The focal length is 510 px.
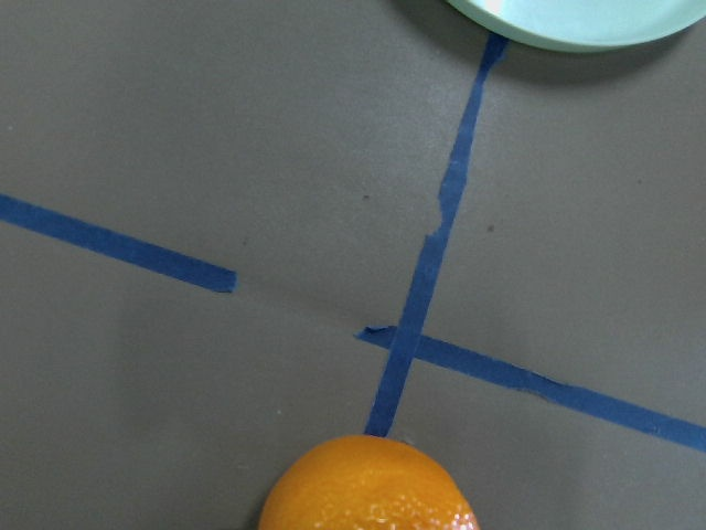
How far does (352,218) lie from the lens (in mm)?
209

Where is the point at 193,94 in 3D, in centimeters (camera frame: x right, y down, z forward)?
(-6.6, -6.9, 20.9)

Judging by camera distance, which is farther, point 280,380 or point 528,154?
point 528,154

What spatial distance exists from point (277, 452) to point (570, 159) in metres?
0.173

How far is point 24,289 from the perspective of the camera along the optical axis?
0.625 feet

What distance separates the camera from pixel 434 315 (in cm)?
20.7

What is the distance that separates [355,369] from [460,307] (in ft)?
0.163

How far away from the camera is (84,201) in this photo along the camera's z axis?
7.77 inches

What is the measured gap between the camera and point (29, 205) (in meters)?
0.195

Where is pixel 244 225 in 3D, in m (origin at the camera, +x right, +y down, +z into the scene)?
(-0.044, -0.015, 0.203)

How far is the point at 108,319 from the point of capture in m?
0.192

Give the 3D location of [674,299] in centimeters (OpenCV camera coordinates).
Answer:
(13.9, 1.6, 22.0)

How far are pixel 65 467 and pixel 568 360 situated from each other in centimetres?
19.8

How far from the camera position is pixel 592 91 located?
230 millimetres

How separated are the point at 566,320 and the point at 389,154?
0.333ft

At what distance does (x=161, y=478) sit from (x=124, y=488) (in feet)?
0.044

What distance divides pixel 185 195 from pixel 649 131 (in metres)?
0.205

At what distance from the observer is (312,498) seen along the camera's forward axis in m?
0.149

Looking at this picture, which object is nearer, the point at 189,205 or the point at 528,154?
the point at 189,205

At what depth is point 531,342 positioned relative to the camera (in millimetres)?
210
